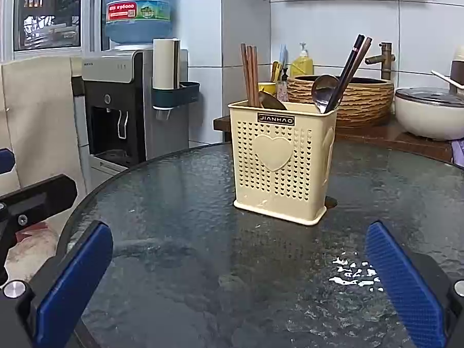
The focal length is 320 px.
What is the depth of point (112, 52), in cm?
105.5
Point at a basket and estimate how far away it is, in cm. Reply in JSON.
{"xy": [282, 151], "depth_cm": 41.3}
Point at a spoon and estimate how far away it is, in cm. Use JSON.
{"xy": [325, 84], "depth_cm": 41.9}
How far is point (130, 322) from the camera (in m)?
0.237
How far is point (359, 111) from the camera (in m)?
0.929
